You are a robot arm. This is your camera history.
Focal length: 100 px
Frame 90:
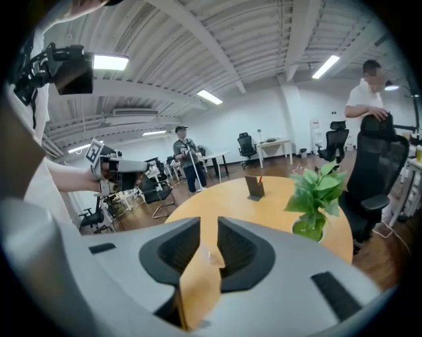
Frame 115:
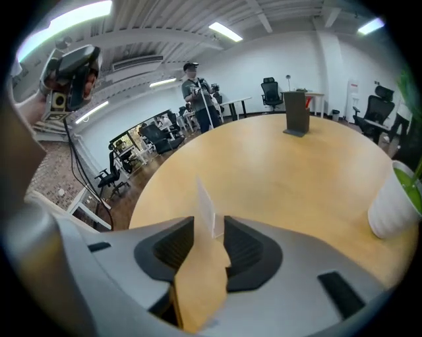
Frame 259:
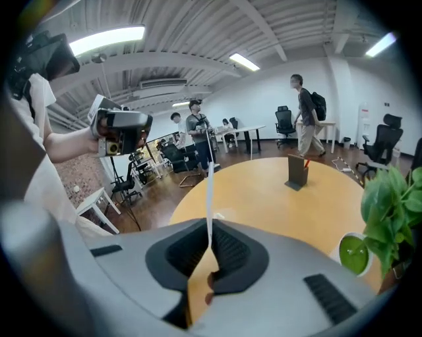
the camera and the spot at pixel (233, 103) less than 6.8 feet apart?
No.
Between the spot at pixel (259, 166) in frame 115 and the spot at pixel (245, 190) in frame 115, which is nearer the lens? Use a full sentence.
Between the spot at pixel (245, 190) in frame 115 and the spot at pixel (259, 166) in frame 115, the one more in the foreground is the spot at pixel (245, 190) in frame 115.
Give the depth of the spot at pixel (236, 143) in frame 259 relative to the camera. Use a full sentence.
Relative to the camera, the spot at pixel (236, 143) in frame 259 sits at a depth of 13.1 feet.
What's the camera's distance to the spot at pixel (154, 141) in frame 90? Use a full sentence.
From the lens, the spot at pixel (154, 141) in frame 90 is about 17.9 feet away.
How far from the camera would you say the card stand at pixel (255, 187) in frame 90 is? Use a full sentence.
The range from the camera to the card stand at pixel (255, 187) in frame 90 is 1.8 feet.
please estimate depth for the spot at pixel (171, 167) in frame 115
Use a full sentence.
The estimated depth of the spot at pixel (171, 167) in frame 115 from the camera is 1.4 feet.
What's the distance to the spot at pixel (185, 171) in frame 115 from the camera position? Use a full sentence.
From the lens, the spot at pixel (185, 171) in frame 115 is about 1.2 feet away.
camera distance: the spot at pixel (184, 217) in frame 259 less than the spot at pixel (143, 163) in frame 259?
Yes.
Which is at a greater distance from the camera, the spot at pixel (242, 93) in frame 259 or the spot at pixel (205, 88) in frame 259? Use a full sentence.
Comparing how far the spot at pixel (242, 93) in frame 259 and the spot at pixel (205, 88) in frame 259 are from the camera, the farther is the spot at pixel (205, 88) in frame 259.
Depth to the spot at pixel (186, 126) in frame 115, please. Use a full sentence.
The spot at pixel (186, 126) in frame 115 lies at roughly 16.1 feet from the camera.
